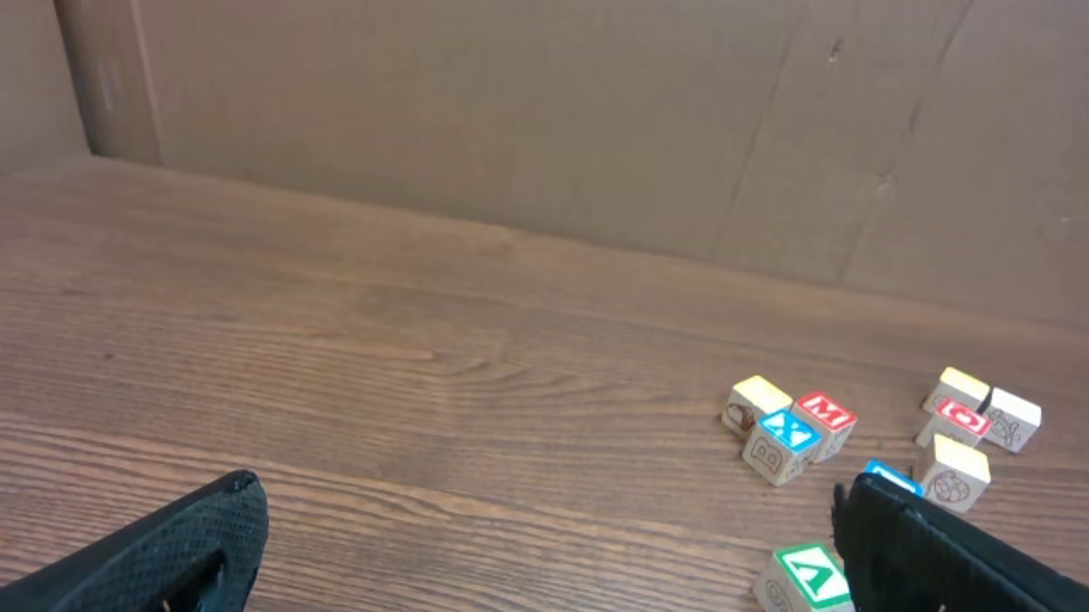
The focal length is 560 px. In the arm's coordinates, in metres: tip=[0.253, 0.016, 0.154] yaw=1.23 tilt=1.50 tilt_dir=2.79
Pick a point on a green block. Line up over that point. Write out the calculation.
Green block: pixel (803, 575)
Going straight down, the gripper lands: below the picture
Gap right in the picture: about 0.143 m
Gap up in the picture: about 0.090 m
Picture right, in the arm's axes = (cos(yaw), sin(yaw)) = (cos(1.23), sin(1.23)) = (0.334, 0.942)
Picture up, in the arm's axes = (-sin(yaw), cos(yaw)) = (-0.942, 0.334)
Move = gap right * picture right + gap up * picture up = 0.143 * (0.334, 0.942) + 0.090 * (-0.942, 0.334) = (-0.037, 0.165) m
Goal = tip + move = (0.253, 0.016) + (-0.037, 0.165) = (0.216, 0.181) m
Length of the move = sqrt((-0.037)^2 + 0.165^2) = 0.169 m
Lined up before moving (within 0.02 m)? 0.169 >= 0.02, so no
